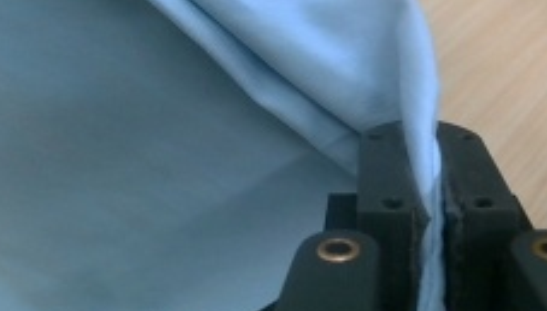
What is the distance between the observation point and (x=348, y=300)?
2.42 inches

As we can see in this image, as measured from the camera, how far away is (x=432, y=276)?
3.34 inches

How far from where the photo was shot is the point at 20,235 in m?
0.265

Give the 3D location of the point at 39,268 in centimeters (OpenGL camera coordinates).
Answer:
(-10.2, -5.0, -25.7)

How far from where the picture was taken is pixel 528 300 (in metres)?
0.061

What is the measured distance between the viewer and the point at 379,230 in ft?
0.258

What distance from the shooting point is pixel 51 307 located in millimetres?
246

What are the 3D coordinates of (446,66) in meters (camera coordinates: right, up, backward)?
(0.137, 0.070, -0.395)

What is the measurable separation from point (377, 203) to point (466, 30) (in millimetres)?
400

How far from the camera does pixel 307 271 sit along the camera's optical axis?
0.224 ft

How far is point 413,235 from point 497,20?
0.433 m

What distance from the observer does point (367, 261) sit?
0.225 ft

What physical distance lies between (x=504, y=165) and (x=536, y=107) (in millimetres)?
78

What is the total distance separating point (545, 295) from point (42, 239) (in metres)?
0.249

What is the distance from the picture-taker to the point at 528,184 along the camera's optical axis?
330 millimetres

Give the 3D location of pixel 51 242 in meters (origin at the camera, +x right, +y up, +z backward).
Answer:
(-0.100, -0.040, -0.265)

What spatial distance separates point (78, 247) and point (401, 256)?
8.55 inches
